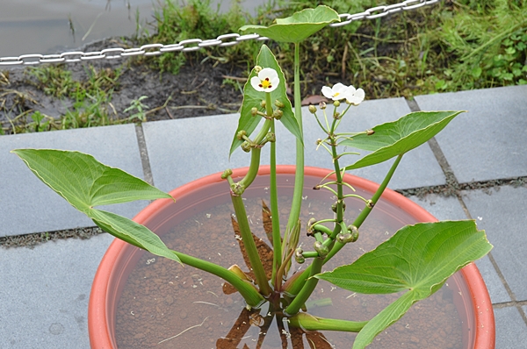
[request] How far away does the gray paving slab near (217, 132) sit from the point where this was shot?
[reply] 1457mm
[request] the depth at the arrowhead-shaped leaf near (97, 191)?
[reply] 883mm
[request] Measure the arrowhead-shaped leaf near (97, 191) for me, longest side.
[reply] 187mm
